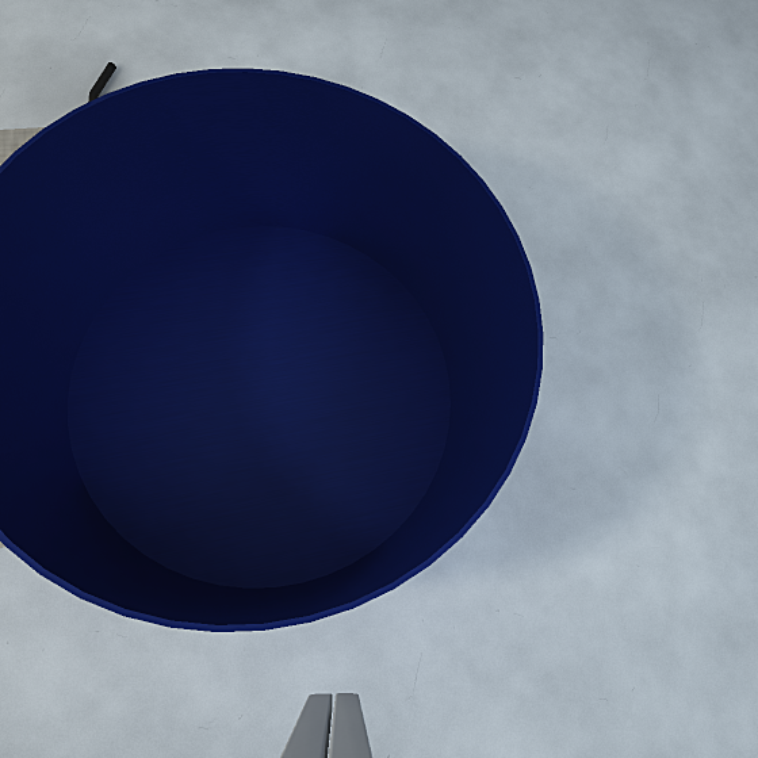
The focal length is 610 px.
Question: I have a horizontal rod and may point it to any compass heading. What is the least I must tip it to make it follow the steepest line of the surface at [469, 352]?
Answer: approximately 82 degrees

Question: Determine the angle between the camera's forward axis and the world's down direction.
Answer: approximately 20 degrees

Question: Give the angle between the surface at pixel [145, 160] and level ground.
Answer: approximately 86 degrees

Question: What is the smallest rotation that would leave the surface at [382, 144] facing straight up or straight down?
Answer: approximately 88 degrees

